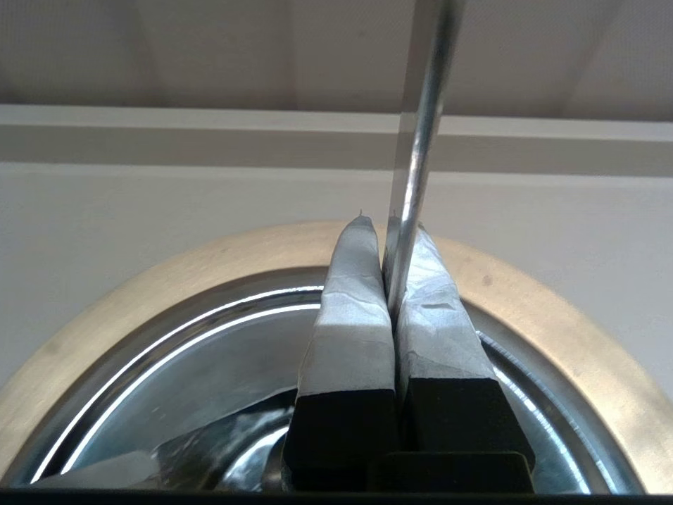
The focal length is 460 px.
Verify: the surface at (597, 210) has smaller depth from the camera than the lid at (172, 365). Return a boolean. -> False
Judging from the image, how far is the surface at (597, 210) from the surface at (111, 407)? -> 27 cm
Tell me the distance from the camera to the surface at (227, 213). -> 26 cm
